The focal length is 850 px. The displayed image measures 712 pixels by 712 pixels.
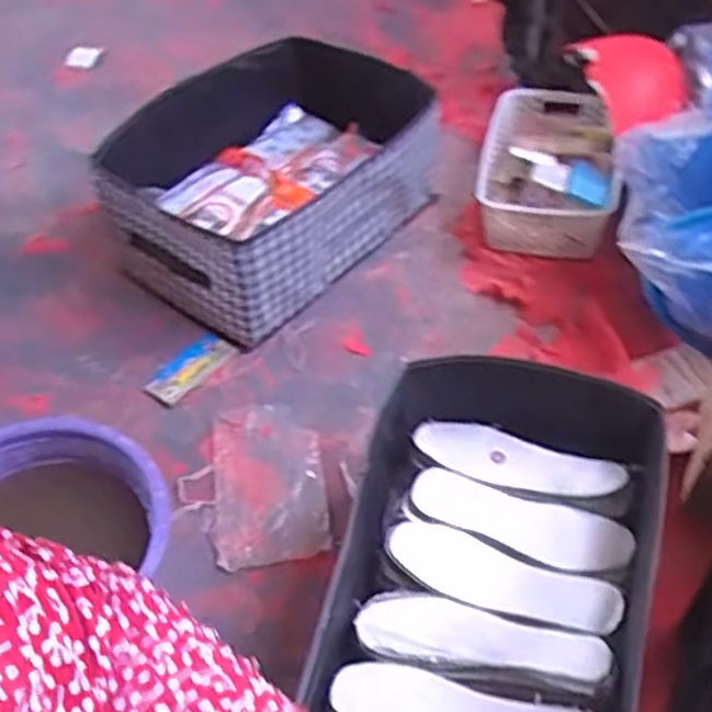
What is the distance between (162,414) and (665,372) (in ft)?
2.158

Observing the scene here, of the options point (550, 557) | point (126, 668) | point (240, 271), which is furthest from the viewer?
point (240, 271)

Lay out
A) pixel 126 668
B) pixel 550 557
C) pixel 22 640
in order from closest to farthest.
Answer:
pixel 22 640 → pixel 126 668 → pixel 550 557

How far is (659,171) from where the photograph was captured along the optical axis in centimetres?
101.5

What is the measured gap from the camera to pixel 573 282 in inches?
46.90

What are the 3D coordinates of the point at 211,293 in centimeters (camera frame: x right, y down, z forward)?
(-18.5, -7.9, 110.1)

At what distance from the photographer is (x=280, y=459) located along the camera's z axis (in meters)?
1.031

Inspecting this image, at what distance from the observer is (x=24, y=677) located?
247 millimetres

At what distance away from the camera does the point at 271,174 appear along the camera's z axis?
1.312 m

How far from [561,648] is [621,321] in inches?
21.96

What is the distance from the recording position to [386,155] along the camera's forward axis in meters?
1.137

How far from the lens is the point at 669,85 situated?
1.247 m

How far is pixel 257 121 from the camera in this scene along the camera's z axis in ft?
4.382

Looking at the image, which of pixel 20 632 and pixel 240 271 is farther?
pixel 240 271

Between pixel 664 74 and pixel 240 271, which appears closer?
pixel 240 271

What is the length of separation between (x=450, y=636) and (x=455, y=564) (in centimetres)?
8.2

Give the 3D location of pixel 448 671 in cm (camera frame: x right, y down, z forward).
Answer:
(8.2, 28.3, 74.0)

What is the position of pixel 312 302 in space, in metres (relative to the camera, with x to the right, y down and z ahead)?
(-0.061, -0.073, 1.192)

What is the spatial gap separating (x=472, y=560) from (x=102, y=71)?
133.7 cm

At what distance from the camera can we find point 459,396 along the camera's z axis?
91.4 centimetres

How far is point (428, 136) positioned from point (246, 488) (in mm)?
543

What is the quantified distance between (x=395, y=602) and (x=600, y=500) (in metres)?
0.243
